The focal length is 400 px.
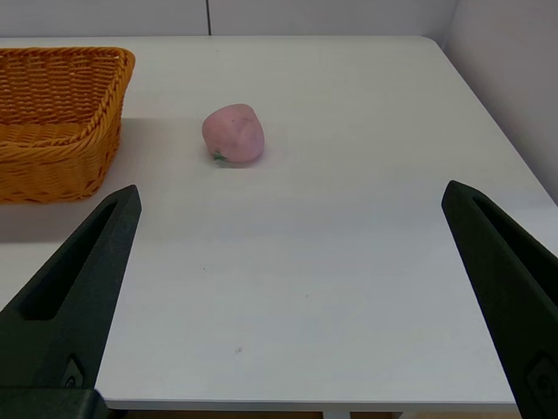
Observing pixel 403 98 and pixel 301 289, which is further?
pixel 403 98

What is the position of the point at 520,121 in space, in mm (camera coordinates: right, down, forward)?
(271, -99, 461)

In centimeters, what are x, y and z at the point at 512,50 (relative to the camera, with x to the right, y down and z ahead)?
(27.3, -18.7, 48.1)

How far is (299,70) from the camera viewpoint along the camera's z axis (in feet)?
1.81

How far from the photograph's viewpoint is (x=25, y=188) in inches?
12.90

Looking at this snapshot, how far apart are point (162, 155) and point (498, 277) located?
1.190ft

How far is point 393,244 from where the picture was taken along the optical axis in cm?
33.1

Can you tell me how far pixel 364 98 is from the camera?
0.50 m

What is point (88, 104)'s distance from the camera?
0.43m

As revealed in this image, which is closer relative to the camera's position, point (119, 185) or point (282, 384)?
point (282, 384)

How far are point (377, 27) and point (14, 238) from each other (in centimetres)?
58.4

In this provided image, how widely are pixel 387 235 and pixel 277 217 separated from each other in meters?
0.09

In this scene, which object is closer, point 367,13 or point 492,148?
point 492,148

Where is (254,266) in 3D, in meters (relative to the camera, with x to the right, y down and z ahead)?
(-0.020, 0.045, 0.309)

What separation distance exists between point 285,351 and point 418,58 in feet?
1.62

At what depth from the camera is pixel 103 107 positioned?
1.080 feet

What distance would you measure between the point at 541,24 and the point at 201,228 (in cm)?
41.2

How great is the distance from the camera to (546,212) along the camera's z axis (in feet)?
1.20

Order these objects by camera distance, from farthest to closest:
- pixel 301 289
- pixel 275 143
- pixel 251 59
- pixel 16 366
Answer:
pixel 251 59, pixel 275 143, pixel 301 289, pixel 16 366

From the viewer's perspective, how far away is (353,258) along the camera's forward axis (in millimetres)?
319

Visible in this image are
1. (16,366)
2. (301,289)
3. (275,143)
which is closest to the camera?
(16,366)

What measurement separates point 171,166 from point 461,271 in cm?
27.7

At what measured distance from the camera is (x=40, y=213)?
343mm
